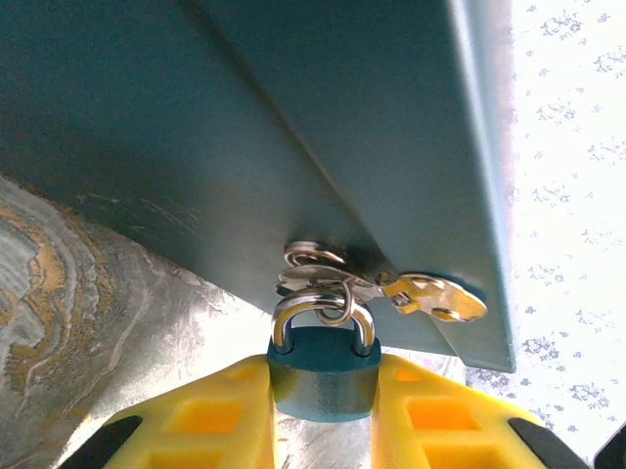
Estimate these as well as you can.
Quick one: depth of point [360, 370]?
A. 16.9 cm
B. 8.3 cm
B.
the camera and point [601, 22] more than 100 cm apart?
A. No
B. Yes
A.
Checking: how far is point [206, 307] from my camera right now?
A. 11.6 cm
B. 3.0 cm
C. 5.9 cm
A.
Is point [246, 238] further back in the scene than point [560, 337]?
A. Yes
B. No
B.
Tell me how far it is between point [206, 307] and point [421, 379].
A. 4.3 cm
B. 6.7 cm
B.
I want to know how far point [370, 291] is from the camera.
A. 16.8 cm
B. 8.1 cm
C. 3.9 cm
D. 1.9 cm
B.
